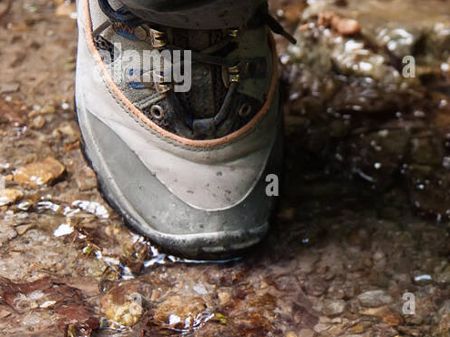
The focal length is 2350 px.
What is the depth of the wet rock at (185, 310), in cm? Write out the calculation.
Endpoints: (153, 312), (210, 312)
Actual span ≈ 2.9 cm
Apparent span = 210 - 153 = 57 px
Distance from the camera = focal length × actual span / apparent span = 2350 × 2.9 / 57 = 119.6 cm
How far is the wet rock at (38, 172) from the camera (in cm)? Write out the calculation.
Endpoints: (11, 179), (64, 165)
Actual span ≈ 2.9 cm
Apparent span = √((64 - 11)² + (179 - 165)²) = 55 px
Distance from the camera = focal length × actual span / apparent span = 2350 × 2.9 / 55 = 123.9 cm
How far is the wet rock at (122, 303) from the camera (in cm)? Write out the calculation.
Endpoints: (100, 306), (143, 306)
Actual span ≈ 2.1 cm
Apparent span = 143 - 100 = 43 px
Distance from the camera = focal length × actual span / apparent span = 2350 × 2.1 / 43 = 114.8 cm
